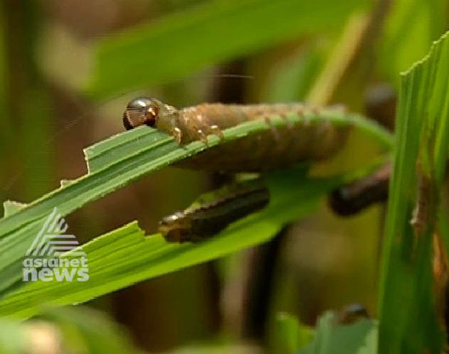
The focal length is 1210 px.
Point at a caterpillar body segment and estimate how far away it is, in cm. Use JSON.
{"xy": [243, 147], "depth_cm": 15.1}
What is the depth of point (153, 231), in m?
0.143
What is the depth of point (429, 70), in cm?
13.6
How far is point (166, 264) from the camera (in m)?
0.141
